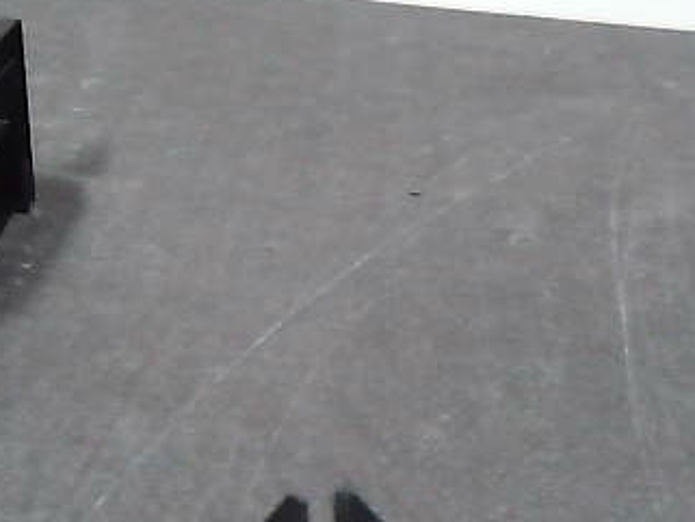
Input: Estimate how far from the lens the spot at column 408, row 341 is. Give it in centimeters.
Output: about 35.7 centimeters
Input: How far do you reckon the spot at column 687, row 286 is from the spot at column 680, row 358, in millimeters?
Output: about 54 millimeters
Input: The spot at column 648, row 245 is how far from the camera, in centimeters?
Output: about 43.8 centimeters
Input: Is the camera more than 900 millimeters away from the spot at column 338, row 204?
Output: nope
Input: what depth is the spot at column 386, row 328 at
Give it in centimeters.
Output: about 36.2 centimeters
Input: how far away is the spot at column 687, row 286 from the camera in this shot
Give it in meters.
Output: about 0.412 meters
